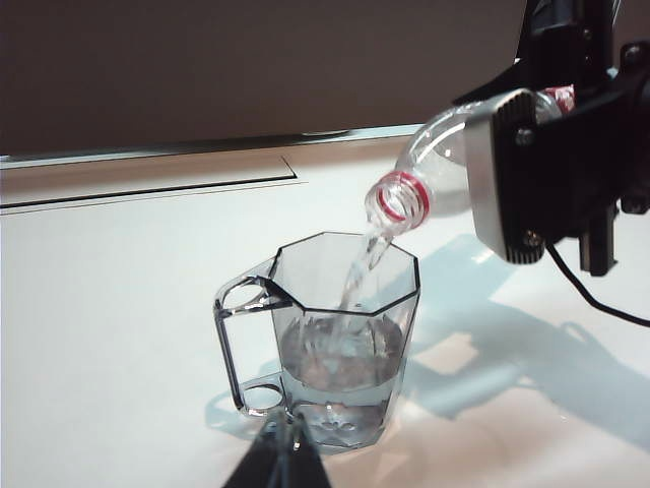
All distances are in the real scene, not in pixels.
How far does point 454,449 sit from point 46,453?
0.765 feet

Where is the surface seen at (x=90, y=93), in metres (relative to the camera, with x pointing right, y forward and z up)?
(-0.323, 0.616, 0.202)

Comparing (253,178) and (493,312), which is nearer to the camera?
(493,312)

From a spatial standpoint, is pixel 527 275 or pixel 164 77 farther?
pixel 164 77

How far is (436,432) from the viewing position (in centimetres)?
27.8

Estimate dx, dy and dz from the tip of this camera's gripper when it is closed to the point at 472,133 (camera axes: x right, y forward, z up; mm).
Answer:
(71, 111, 88)

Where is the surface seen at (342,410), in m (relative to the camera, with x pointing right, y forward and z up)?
(0.005, 0.249, -0.089)

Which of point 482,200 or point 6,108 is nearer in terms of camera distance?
point 482,200

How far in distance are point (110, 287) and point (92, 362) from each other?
0.09m

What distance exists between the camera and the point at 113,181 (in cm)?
60.8

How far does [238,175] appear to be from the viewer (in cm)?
63.2

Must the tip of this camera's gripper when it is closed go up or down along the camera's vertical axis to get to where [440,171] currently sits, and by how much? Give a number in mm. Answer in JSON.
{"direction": "up", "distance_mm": 77}

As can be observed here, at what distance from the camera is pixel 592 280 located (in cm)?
42.2

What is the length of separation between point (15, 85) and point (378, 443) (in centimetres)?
62.1

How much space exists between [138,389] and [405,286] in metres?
0.19

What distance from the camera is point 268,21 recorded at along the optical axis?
634mm

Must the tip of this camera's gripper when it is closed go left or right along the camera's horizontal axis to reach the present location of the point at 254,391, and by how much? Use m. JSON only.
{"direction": "left", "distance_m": 0.042}

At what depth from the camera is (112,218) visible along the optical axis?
20.34 inches

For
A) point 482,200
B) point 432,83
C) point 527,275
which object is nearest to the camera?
point 482,200

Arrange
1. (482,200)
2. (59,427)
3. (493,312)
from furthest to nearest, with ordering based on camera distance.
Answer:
1. (493,312)
2. (59,427)
3. (482,200)

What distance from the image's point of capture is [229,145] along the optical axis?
28.45 inches

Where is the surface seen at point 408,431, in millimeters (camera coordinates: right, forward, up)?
(45, 278, -112)

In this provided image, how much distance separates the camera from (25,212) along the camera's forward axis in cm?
52.7

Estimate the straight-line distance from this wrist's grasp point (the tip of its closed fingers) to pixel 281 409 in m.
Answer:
0.19

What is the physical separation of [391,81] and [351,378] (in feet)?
1.97

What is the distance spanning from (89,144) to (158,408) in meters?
0.49

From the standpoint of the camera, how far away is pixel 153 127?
0.66 m
